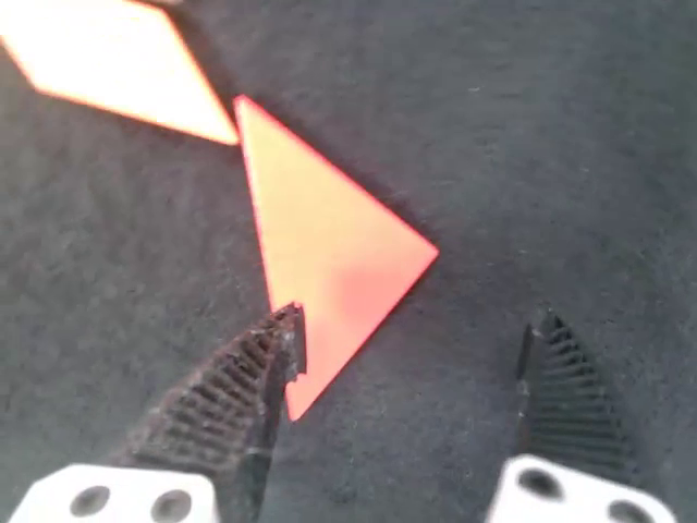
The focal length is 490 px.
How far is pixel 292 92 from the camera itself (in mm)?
130

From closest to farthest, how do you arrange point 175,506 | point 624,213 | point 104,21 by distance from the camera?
1. point 175,506
2. point 104,21
3. point 624,213

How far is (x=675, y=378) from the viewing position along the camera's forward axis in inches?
6.52

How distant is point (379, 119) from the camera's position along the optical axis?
0.439ft

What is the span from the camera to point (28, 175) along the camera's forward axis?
130 mm

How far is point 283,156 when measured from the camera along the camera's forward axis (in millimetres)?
134

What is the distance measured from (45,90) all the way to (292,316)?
0.278 ft

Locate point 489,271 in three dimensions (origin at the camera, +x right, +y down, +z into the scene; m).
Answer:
(0.044, 0.005, 0.148)

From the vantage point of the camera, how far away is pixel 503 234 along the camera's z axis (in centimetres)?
14.5

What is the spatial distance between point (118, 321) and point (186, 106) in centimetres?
6.4

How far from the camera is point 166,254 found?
0.456 ft

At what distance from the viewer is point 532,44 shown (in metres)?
0.133

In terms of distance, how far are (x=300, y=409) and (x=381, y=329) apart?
0.037 m

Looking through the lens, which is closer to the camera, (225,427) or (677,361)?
(225,427)

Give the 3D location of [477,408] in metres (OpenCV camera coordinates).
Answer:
(0.044, 0.050, 0.162)

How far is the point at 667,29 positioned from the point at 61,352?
19.3cm

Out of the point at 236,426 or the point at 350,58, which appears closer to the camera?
the point at 236,426

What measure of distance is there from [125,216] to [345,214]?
0.198 ft

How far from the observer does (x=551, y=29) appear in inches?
5.21

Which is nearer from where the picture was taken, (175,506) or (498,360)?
(175,506)

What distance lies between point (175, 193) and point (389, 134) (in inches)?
2.37

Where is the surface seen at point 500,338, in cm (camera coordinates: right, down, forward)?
(4.9, 2.6, 15.4)

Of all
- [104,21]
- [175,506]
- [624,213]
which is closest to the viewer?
[175,506]
